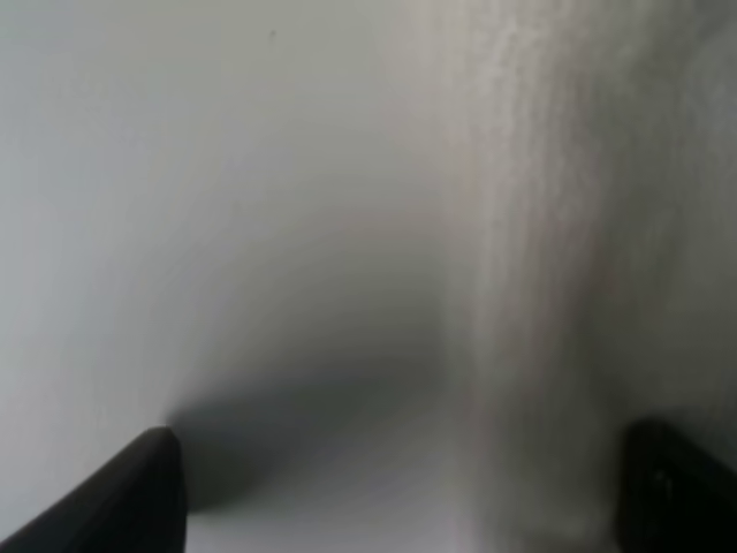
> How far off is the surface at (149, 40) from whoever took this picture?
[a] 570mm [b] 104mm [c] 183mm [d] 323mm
[b]
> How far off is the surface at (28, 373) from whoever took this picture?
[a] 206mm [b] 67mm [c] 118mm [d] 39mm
[c]
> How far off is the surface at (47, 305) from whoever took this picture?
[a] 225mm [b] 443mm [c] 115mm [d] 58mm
[c]
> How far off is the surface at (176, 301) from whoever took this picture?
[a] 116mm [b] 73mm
[a]
